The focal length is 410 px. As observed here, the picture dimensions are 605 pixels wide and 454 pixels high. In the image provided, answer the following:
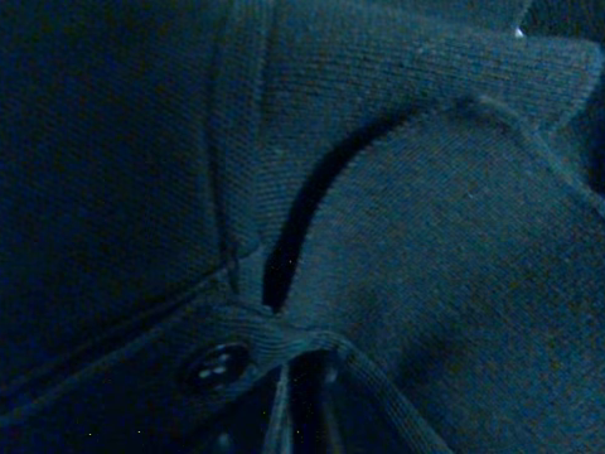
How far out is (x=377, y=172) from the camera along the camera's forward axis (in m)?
0.103

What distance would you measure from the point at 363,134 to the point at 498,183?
0.039 meters

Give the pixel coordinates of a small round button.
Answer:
[218,366]

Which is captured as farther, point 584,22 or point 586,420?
point 584,22

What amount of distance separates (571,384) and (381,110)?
76 mm

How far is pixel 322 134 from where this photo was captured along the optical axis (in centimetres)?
9.5

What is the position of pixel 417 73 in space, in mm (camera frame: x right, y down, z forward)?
(27, -36, 95)

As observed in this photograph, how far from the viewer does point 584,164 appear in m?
0.137

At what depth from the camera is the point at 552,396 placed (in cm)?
9.1

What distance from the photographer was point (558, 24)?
0.144 meters

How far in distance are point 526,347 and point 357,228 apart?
4.9cm

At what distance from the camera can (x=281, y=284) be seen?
3.80 inches

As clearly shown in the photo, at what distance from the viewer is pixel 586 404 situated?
0.088 metres

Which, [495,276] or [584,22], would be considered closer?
[495,276]

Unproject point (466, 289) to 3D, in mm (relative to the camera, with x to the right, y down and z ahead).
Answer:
(42, 16, 104)

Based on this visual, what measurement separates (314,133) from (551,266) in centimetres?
6.7

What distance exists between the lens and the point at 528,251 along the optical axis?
103 millimetres

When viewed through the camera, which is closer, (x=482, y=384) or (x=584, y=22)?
(x=482, y=384)
